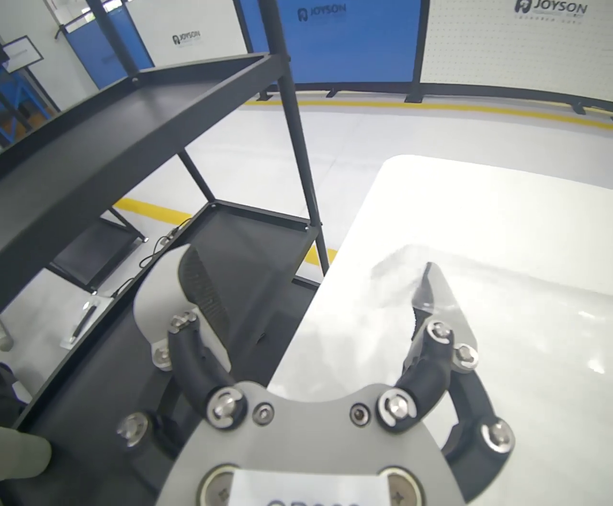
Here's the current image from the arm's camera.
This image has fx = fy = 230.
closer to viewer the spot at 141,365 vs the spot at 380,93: spot at 141,365
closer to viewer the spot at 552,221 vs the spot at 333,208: spot at 552,221
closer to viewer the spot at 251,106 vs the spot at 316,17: spot at 316,17
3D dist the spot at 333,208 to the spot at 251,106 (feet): 5.8
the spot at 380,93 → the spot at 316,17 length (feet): 2.5
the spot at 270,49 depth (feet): 1.0
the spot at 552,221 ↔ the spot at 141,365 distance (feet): 2.3
